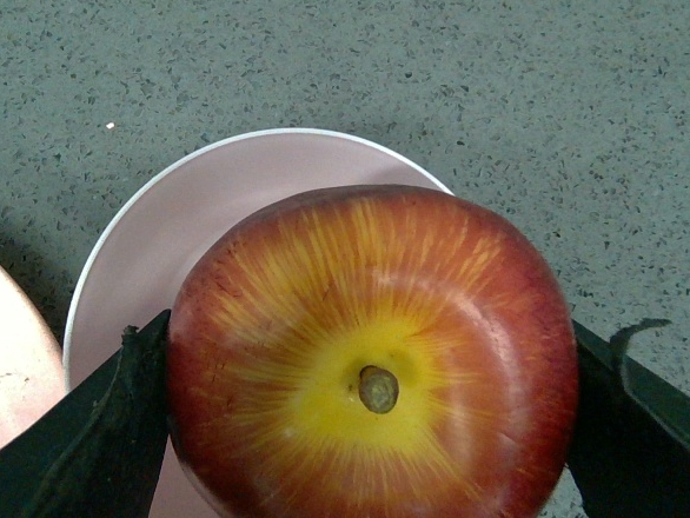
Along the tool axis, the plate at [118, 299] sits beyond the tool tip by 0.026 metres.
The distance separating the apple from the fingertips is 0.030 metres.
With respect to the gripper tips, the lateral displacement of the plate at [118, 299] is 0.064 metres left.
